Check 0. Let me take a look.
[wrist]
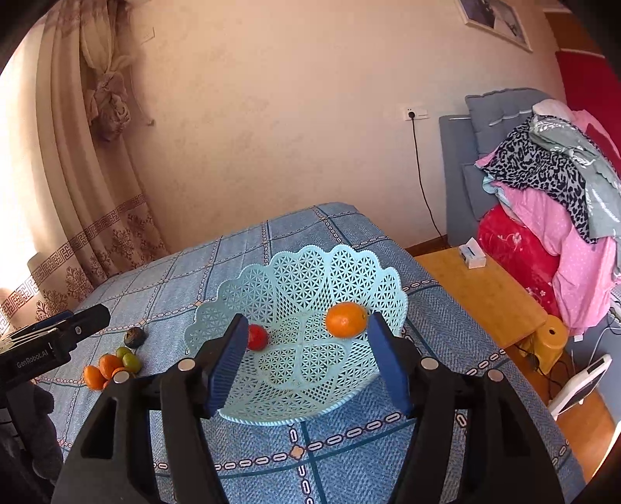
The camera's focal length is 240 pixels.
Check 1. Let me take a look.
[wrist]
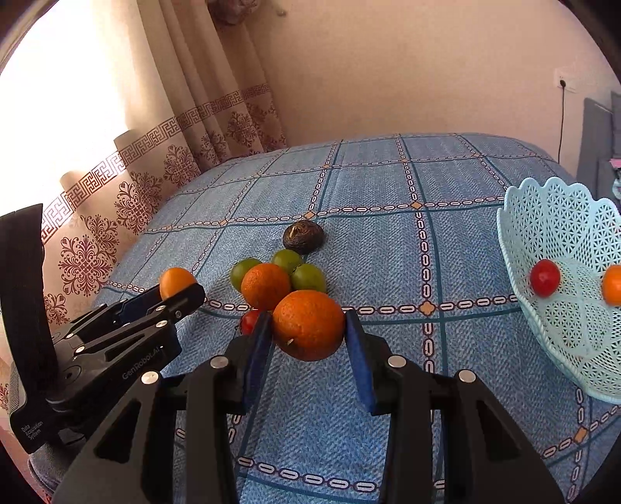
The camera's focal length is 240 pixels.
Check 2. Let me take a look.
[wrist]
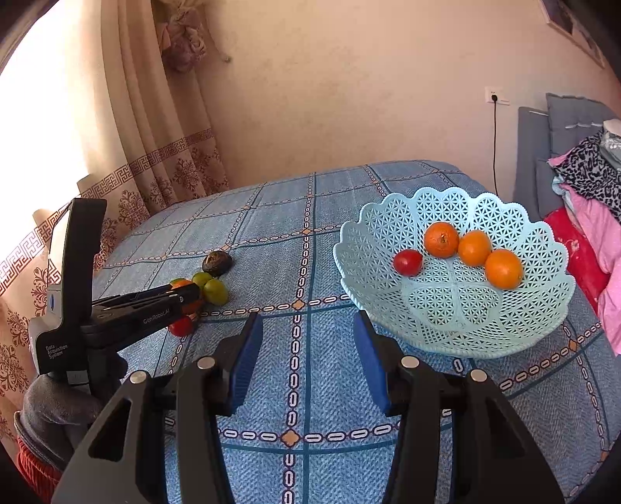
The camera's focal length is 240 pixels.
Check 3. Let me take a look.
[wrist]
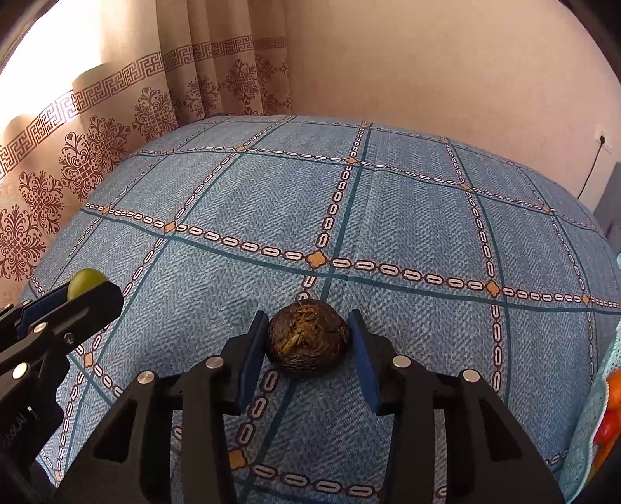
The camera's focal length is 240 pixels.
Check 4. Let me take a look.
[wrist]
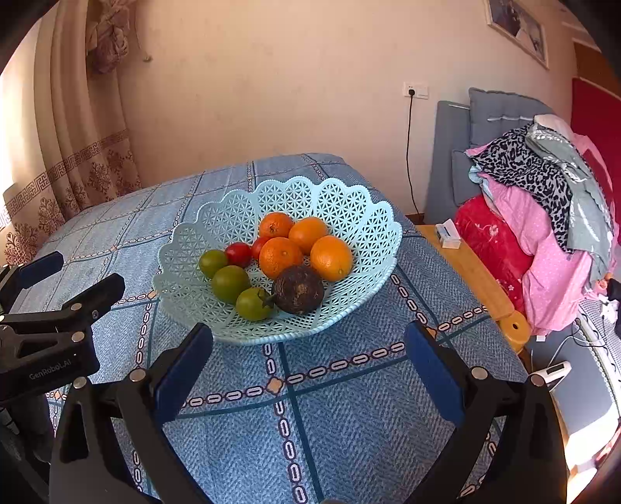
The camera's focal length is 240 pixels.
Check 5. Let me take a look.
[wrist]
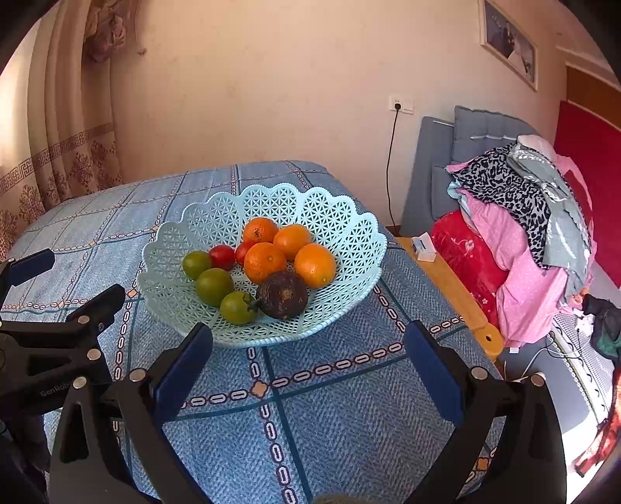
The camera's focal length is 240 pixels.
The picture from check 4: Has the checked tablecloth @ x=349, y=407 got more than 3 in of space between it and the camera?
Yes

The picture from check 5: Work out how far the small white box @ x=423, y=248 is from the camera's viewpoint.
Approx. 39.4 in

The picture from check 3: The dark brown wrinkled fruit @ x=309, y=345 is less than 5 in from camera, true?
Yes

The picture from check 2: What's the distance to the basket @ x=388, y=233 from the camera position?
Approx. 9.8 in

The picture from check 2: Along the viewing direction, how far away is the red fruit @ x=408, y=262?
Approx. 8.2 in

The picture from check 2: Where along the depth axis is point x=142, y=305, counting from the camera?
Approx. 5.1 in

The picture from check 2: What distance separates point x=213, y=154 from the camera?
Approx. 41.7 in

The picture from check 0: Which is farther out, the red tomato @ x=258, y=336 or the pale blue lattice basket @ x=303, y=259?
The pale blue lattice basket

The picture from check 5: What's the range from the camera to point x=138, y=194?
Approx. 15.8 in

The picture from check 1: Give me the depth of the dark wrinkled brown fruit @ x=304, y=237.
Approx. 9.0 in

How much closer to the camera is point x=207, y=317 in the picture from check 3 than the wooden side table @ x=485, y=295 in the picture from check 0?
23.3 in

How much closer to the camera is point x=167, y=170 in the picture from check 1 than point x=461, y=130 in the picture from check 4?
21.2 in

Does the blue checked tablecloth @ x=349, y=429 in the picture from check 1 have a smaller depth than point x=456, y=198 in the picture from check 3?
Yes

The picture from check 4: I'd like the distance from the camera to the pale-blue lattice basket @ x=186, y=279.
Approx. 7.7 in

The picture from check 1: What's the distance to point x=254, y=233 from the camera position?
Approx. 11.2 in

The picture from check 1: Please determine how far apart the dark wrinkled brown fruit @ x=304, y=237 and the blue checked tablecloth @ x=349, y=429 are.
Approx. 6.7 in

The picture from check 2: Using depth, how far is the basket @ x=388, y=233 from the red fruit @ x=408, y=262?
Approx. 2.0 in

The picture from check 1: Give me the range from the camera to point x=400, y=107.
Approx. 34.0 in

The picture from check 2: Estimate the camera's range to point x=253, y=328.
Approx. 4.0 in

